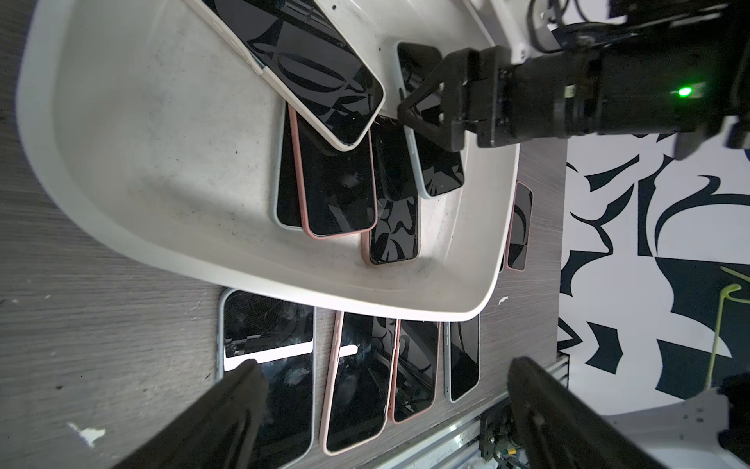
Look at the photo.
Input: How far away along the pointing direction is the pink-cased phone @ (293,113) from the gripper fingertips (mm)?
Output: Roughly 161 millimeters ahead of the tips.
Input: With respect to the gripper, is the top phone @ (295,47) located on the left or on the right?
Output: The answer is left.
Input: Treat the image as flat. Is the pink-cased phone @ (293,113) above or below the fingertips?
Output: In the image, the pink-cased phone @ (293,113) is above the fingertips.
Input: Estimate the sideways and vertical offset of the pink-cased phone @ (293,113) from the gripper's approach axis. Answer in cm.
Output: Move the gripper 6.8 centimeters to the left and 7.0 centimeters up.
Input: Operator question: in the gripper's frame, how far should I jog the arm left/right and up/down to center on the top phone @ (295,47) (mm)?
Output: In the gripper's frame, pointing the fingers straight at the top phone @ (295,47) calls for a shift of 62 millimeters to the left and 112 millimeters up.
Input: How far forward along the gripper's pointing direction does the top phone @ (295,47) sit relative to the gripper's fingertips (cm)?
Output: I'd say 16.7 centimeters.
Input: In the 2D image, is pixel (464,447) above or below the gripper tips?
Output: In the 2D image, pixel (464,447) is below the gripper tips.
